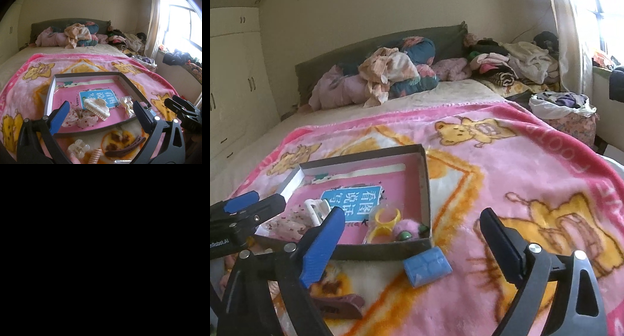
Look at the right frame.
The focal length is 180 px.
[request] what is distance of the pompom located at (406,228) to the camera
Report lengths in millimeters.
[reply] 190 millimeters
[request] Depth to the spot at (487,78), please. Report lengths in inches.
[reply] 52.4 inches
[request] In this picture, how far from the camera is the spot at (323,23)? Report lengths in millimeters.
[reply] 1558 millimeters
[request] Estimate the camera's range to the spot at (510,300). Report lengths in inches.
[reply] 4.9 inches
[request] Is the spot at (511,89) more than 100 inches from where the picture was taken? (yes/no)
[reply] no
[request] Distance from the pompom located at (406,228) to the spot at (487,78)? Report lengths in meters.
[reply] 1.530 meters
